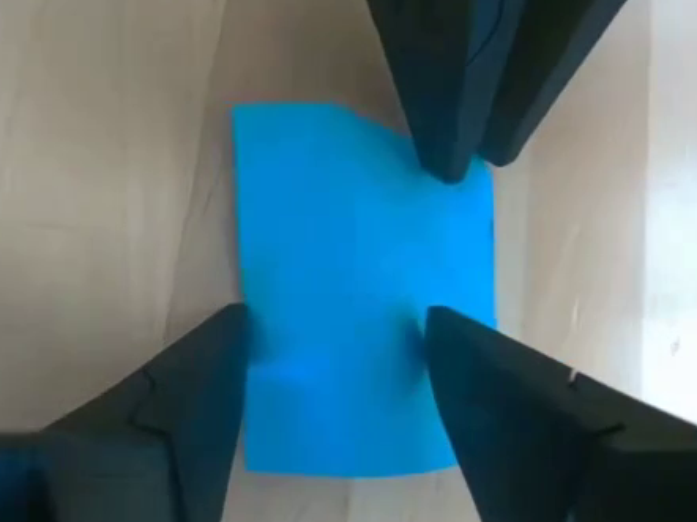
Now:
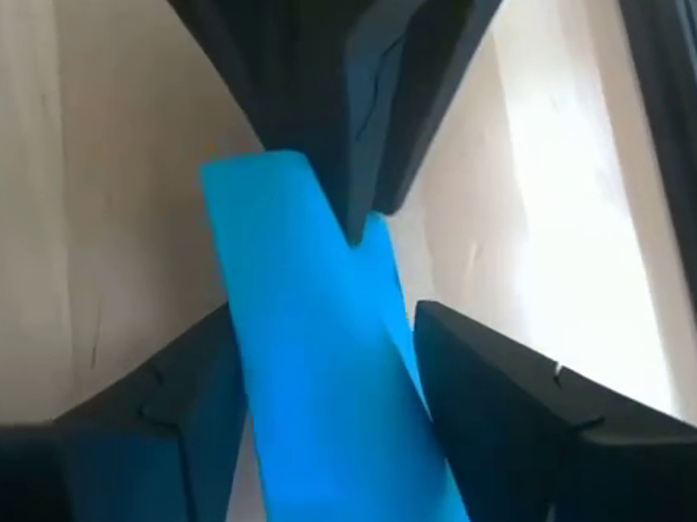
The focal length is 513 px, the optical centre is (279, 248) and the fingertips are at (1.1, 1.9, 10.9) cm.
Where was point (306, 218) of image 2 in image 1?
[368, 168]
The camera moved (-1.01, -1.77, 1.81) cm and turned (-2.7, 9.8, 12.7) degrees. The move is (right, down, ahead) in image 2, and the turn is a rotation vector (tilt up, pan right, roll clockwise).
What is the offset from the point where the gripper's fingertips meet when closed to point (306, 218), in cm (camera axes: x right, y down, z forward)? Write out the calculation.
Match in image 1: (368, 168)
Lens distortion: small
Corrected for the turn = (368, 168) rotated by (2.7, -9.8, -12.7) degrees = (258, 136)
Shift in y = 136 - 218 = -82 px
Pixels from centre = 136 - 248 = -112 px
Depth = (focal length * move down - pixels from centre * move ahead) / shift = (513 * (-1.77) - (-112) * 1.81) / (-82) = (-908.01 - (-202.72)) / (-82) = -705.29 / (-82) = 8.6 cm
Right of the camera = (x - centre x) * depth / focal length = (306 - 279) * 8.6 / 513 = 0.5 cm
Down from the camera = (y - centre y) * depth / focal length = (218 - 248) * 8.6 / 513 = -0.5 cm
Offset = (right, down, depth) - fingertips = (0.5, -0.5, 8.6) - (1.1, 1.9, 10.9) = (-0.6, -2.4, -2.3) cm
Would closing now pinch that exact spot? no
